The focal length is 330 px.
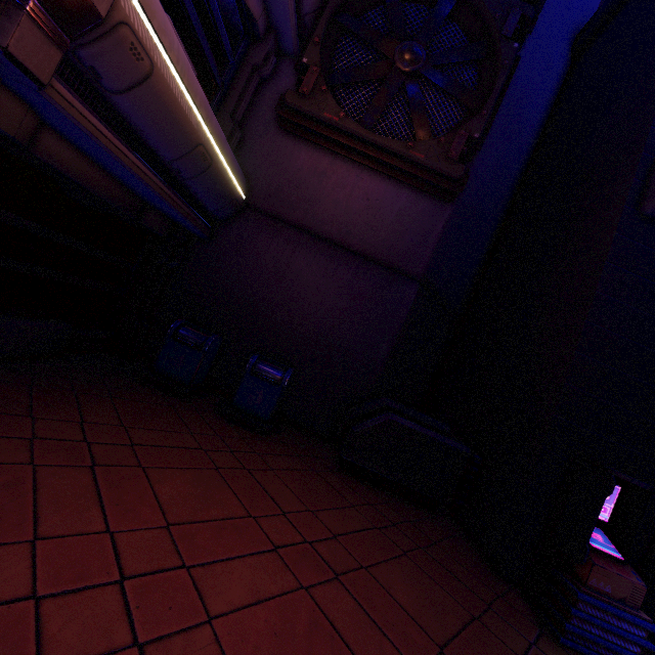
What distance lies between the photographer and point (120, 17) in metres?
3.02

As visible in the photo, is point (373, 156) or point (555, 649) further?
point (373, 156)

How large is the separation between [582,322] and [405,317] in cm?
322

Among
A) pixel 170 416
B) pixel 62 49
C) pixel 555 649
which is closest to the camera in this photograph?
pixel 62 49

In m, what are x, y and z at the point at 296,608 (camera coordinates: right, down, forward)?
(-0.24, 2.14, 2.50)

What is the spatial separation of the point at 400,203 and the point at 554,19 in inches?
261

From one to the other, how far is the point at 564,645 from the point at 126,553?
176 inches

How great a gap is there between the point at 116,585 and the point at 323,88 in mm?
7939

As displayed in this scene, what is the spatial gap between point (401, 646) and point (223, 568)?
60.3 inches

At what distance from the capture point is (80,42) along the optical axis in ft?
9.84

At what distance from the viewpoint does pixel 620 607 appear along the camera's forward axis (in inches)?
139

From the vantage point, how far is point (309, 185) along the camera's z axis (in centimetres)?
748

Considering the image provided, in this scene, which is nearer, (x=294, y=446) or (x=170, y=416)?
(x=170, y=416)

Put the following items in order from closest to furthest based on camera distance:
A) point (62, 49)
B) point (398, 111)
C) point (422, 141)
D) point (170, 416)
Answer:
point (62, 49)
point (170, 416)
point (422, 141)
point (398, 111)

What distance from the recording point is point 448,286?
8484 mm

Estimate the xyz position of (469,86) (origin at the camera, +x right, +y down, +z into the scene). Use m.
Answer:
(3.09, -5.26, 7.14)

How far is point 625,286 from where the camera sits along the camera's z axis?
5.00 metres

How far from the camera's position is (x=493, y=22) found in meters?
6.73

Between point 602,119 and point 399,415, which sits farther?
point 602,119

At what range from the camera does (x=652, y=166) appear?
17.2 feet

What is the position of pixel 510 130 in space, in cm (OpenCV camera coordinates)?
(471, -508, 845)

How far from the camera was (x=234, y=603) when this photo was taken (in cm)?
231

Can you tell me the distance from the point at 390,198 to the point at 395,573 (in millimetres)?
6901
